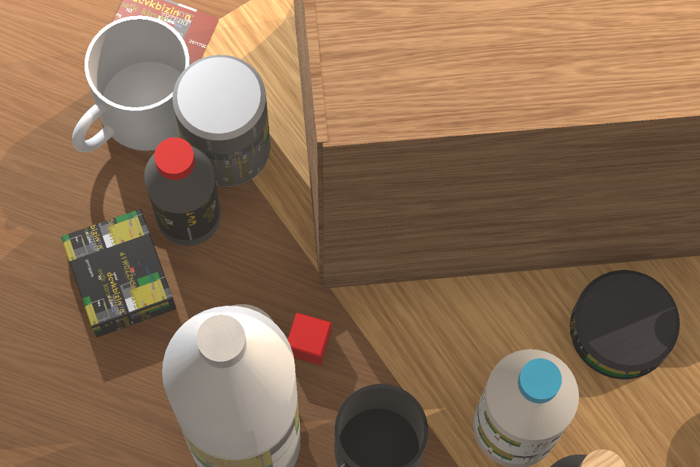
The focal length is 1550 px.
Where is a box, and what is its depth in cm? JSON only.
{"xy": [118, 273], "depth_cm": 126.0}
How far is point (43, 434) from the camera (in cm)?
124.5
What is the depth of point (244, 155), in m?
1.259
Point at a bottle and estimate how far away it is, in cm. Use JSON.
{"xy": [525, 408], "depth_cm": 112.1}
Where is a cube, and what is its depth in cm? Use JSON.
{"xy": [309, 338], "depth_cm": 124.4}
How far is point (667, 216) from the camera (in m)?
1.195
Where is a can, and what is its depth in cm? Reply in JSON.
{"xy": [624, 324], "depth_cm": 124.4}
